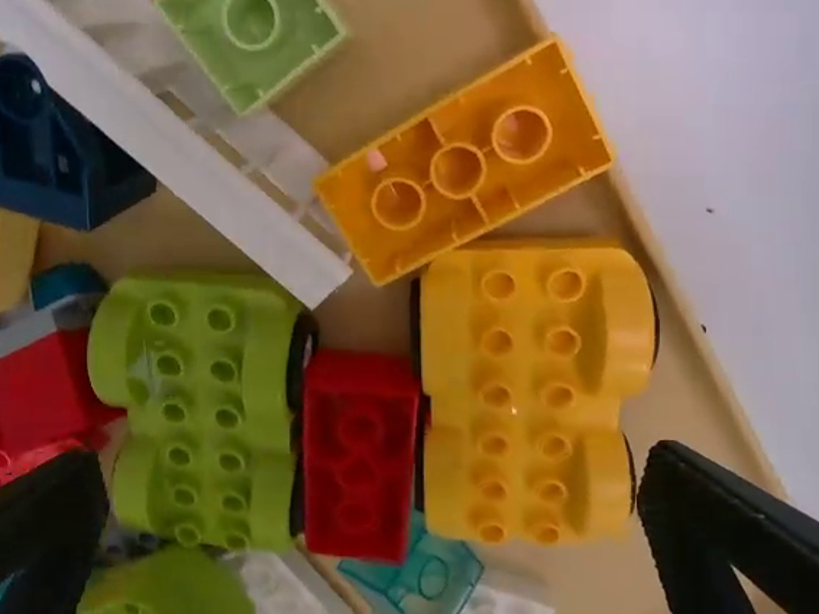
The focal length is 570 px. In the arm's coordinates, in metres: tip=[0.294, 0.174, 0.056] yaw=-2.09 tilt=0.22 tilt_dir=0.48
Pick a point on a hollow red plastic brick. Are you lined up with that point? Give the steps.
Hollow red plastic brick: pixel (361, 396)
Spot straight below the gripper: (413, 332)
Offset right in the picture ≈ -0.015 m
Offset up in the picture ≈ -0.021 m
Picture right, in the arm's axes = (cos(yaw), sin(yaw)) = (cos(-2.09), sin(-2.09)) = (-0.496, -0.868)
Picture up, in the arm's axes = (-sin(yaw), cos(yaw)) = (0.868, -0.496)
Move = offset right · picture right + offset up · picture up = -0.015 · (-0.496, -0.868) + (-0.021) · (0.868, -0.496) = (-0.011, 0.023) m
Goal = tip + move = (0.294, 0.174) + (-0.011, 0.023) = (0.283, 0.197) m
Length of the move = √((-0.011)² + 0.023²) = 0.025 m
Lined up (within 0.02 m)? 0.025 ≥ 0.02, so no
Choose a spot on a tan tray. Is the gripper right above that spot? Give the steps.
Tan tray: pixel (434, 5)
Spot straight below the gripper: (413, 332)
Offset right in the picture ≈ 0.000 m
Offset up in the picture ≈ 0.080 m
Picture right, in the arm's axes = (cos(yaw), sin(yaw)) = (cos(-2.09), sin(-2.09)) = (-0.496, -0.868)
Picture up, in the arm's axes = (-sin(yaw), cos(yaw)) = (0.868, -0.496)
Move = offset right · picture right + offset up · picture up = 0.000 · (-0.496, -0.868) + 0.080 · (0.868, -0.496) = (0.069, -0.040) m
Goal = tip + move = (0.294, 0.174) + (0.069, -0.040) = (0.363, 0.134) m
Length of the move = √(0.069² + (-0.040)²) = 0.080 m
Lined up (within 0.02 m)? 0.080 ≥ 0.02, so no
